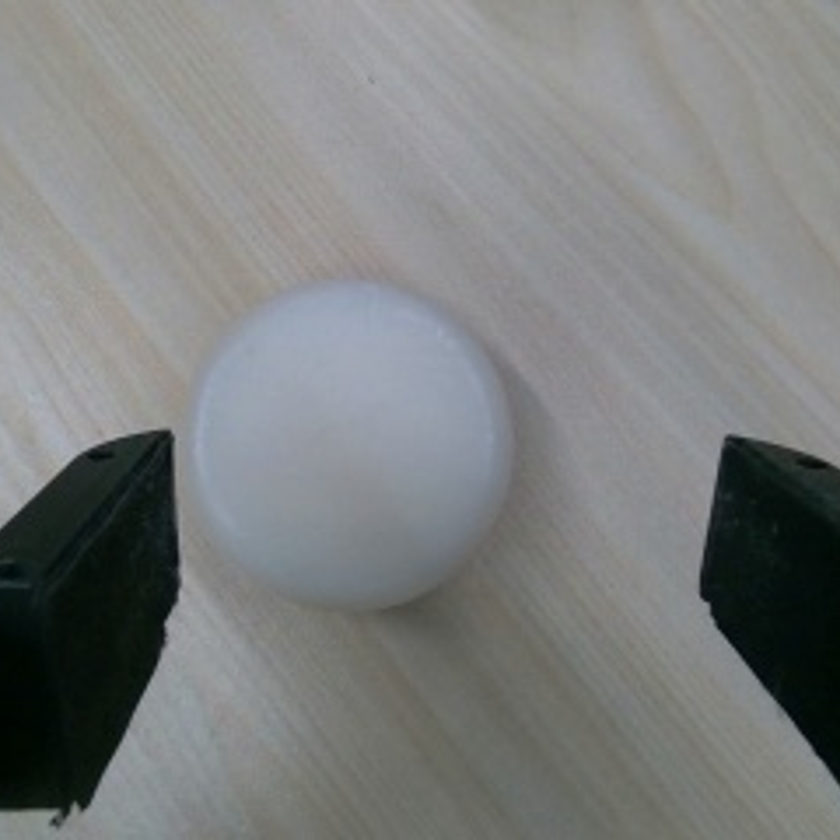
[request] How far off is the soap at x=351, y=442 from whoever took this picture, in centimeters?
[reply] 14.1
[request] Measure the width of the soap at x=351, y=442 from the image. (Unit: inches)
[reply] 2.4
